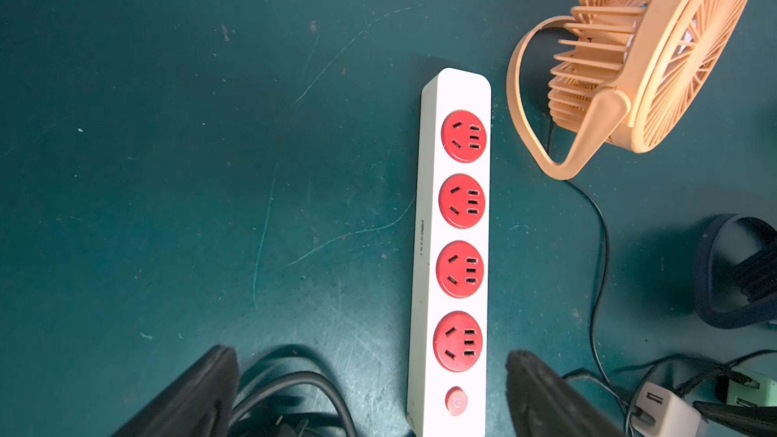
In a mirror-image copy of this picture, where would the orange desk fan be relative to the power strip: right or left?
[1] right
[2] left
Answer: [2]
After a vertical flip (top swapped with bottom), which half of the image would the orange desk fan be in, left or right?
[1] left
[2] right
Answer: [2]
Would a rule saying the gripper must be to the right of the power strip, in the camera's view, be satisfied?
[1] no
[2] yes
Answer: [1]
